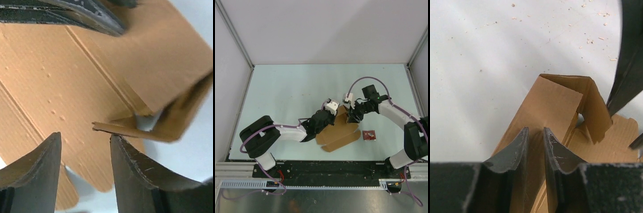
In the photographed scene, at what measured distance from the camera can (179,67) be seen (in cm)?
13.5

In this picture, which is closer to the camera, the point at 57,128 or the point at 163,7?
the point at 163,7

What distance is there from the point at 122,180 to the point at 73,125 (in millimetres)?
135

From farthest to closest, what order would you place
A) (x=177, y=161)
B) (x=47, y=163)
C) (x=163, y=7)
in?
(x=177, y=161)
(x=163, y=7)
(x=47, y=163)

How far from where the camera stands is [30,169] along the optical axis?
0.270 ft

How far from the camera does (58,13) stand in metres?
0.128

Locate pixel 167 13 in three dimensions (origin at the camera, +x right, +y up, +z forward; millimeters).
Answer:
(36, 55, 136)

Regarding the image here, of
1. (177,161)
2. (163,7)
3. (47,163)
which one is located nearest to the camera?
(47,163)

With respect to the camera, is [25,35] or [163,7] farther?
[25,35]

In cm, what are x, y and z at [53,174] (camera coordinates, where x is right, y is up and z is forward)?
(-2.8, -3.5, 11.4)

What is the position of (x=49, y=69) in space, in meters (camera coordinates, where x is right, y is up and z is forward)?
(-0.059, 0.039, 0.230)

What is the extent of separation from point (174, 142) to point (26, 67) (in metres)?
0.170

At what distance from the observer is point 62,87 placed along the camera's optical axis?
0.230 meters

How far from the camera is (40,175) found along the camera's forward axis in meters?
0.085

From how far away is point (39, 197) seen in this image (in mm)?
83

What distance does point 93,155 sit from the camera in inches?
9.01

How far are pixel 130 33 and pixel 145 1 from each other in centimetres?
2.1

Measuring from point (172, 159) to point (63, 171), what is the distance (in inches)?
4.39

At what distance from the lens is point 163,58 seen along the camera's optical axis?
13.6 centimetres

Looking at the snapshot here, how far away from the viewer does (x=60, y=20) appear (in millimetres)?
132

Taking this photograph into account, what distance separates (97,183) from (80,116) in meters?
0.072

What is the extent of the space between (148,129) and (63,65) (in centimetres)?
10.8

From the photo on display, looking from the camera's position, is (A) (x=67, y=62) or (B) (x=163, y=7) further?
(A) (x=67, y=62)
